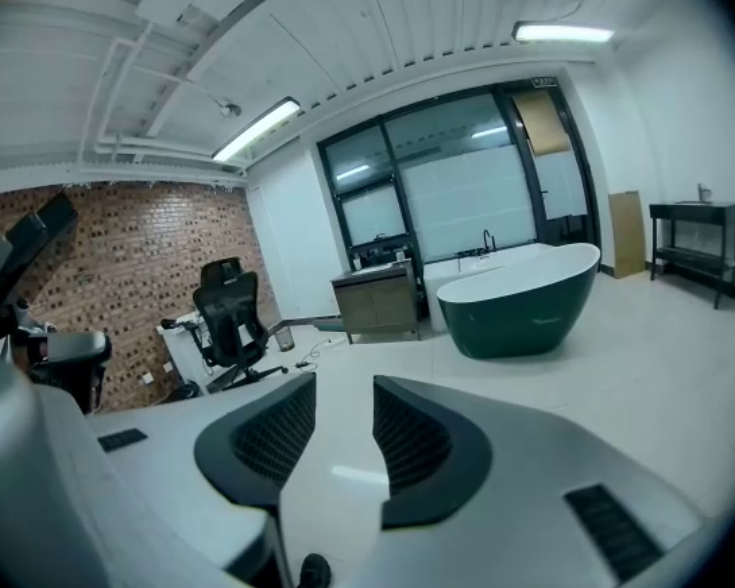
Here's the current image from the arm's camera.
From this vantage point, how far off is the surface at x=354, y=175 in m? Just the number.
2.52
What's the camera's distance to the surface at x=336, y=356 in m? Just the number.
2.02
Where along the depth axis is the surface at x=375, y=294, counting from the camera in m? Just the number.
1.93
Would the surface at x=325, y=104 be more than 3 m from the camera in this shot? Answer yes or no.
no
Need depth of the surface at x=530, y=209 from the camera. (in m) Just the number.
2.05
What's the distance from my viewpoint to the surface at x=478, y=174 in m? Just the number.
2.11
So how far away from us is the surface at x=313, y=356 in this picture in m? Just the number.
2.10
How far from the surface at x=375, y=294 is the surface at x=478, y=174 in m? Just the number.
1.95
